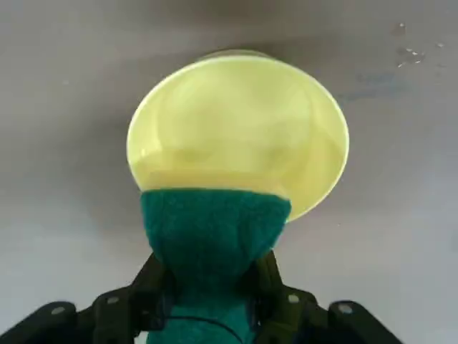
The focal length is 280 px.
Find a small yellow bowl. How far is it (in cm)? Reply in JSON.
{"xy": [239, 120], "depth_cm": 17.6}
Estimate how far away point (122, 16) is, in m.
0.14
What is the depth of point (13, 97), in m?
0.17
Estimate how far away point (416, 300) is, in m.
0.37
